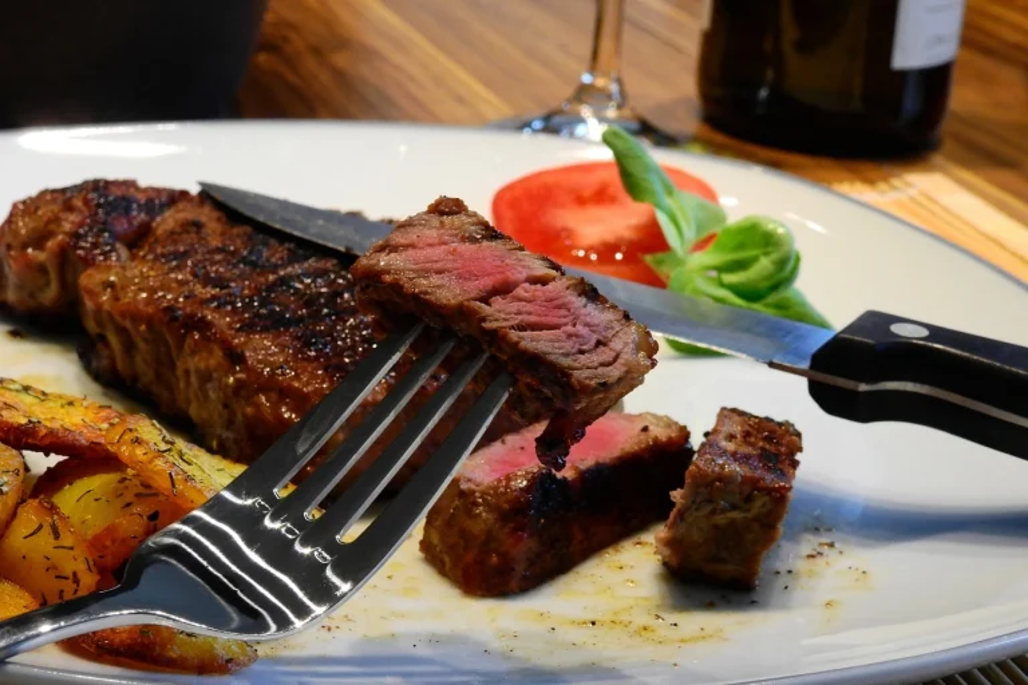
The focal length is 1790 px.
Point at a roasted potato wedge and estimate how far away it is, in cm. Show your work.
Location: (169, 649)
Endpoints: (72, 638), (256, 658)
Size in pixels = sqrt((256 - 72)^2 + (658 - 638)^2) = 185 px
Real size ≈ 3.1 cm
Distance from the camera = focal length * real size / size in pixels = 1790 * 3.1 / 185 = 30.0 cm
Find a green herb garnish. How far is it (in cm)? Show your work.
Location: (727, 257)
Endpoints: (604, 142), (829, 327)
Size in pixels = sqrt((829 - 604)^2 + (327 - 142)^2) = 291 px
Real size ≈ 7.1 cm
Distance from the camera = focal length * real size / size in pixels = 1790 * 7.1 / 291 = 43.7 cm
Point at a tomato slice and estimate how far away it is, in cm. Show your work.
Location: (586, 218)
Endpoints: (493, 205), (715, 200)
Size in pixels = sqrt((715 - 493)^2 + (205 - 200)^2) = 222 px
Real size ≈ 5.9 cm
Distance from the camera = focal length * real size / size in pixels = 1790 * 5.9 / 222 = 47.6 cm
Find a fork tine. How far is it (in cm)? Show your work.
Location: (423, 486)
Endpoints: (351, 571), (511, 379)
Size in pixels = sqrt((511 - 351)^2 + (571 - 379)^2) = 250 px
Real size ≈ 4.3 cm
Distance from the camera = focal length * real size / size in pixels = 1790 * 4.3 / 250 = 30.8 cm
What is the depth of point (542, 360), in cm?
31.5
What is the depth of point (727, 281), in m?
0.43
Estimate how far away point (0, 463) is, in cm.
32.2
